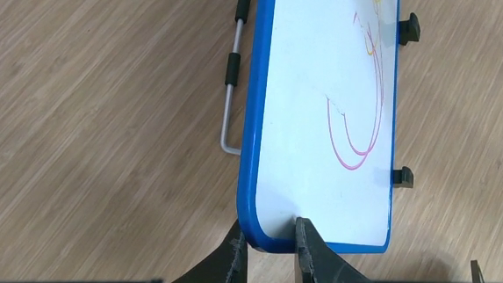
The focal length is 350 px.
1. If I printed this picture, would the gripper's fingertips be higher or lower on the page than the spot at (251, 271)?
higher
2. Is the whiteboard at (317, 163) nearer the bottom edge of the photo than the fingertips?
no
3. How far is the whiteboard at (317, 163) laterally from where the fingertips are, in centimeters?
right by 2.1 centimeters
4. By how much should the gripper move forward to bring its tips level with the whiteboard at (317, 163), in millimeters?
~32 millimeters
